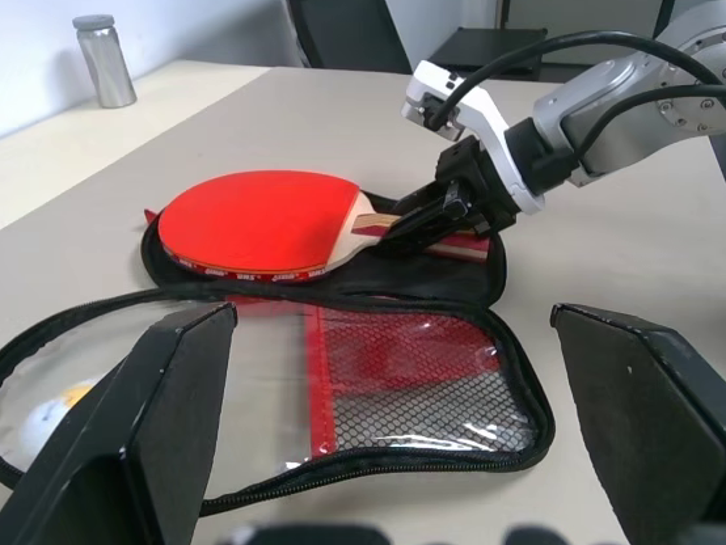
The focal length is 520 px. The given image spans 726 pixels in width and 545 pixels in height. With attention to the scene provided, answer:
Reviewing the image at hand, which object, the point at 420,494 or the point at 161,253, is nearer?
the point at 420,494

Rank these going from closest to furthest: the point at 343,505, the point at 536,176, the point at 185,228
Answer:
the point at 343,505
the point at 536,176
the point at 185,228

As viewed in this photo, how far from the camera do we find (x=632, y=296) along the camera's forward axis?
32.7 cm

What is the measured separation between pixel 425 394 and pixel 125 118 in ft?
1.997

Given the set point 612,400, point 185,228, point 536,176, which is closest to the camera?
point 612,400

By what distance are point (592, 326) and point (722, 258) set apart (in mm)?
343

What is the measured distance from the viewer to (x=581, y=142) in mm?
296

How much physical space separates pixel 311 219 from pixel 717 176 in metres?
0.361

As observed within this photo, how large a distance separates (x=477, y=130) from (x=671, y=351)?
250 millimetres

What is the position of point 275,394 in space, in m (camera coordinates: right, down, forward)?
(-0.048, 0.067, 0.280)

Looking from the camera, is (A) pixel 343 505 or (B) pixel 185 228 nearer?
(A) pixel 343 505

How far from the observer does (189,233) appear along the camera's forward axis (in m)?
0.388

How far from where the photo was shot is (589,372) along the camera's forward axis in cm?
9.1

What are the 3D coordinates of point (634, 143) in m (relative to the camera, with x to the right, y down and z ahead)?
(0.152, -0.072, 0.289)

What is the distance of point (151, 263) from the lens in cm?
38.0

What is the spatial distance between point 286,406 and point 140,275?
17.8cm

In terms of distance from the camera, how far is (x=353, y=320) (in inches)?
12.65

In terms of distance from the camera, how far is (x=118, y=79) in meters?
0.759

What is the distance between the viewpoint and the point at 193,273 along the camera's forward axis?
374mm

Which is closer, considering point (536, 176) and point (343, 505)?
point (343, 505)

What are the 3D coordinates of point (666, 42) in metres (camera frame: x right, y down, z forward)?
(0.157, -0.120, 0.267)

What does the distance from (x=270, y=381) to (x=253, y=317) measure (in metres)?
0.058

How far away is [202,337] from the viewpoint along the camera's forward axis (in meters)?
0.083
